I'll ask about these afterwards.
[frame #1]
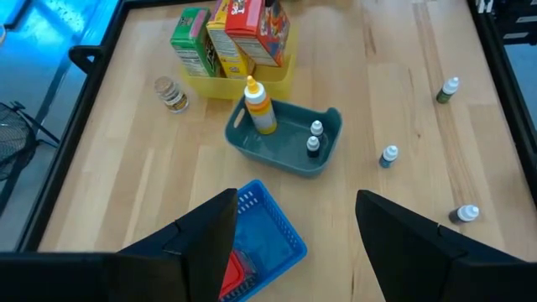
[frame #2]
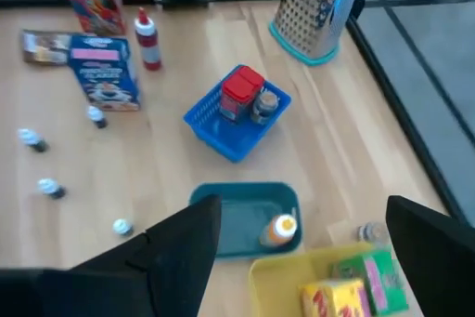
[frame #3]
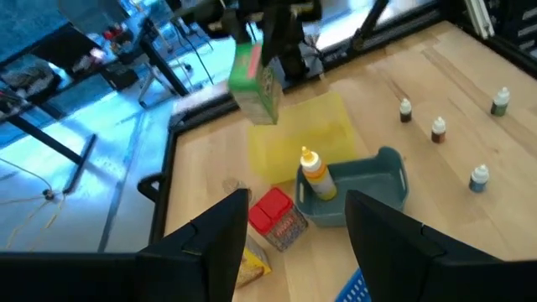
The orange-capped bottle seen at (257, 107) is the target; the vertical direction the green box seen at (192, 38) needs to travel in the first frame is down.
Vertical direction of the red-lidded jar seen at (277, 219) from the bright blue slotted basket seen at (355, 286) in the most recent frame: up
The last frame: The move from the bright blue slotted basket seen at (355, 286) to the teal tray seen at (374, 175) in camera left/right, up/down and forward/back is 68 mm right, 120 mm up and 123 mm forward.
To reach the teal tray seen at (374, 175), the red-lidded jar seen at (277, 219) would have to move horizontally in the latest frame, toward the right.
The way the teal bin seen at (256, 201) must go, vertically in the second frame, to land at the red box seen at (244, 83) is up.
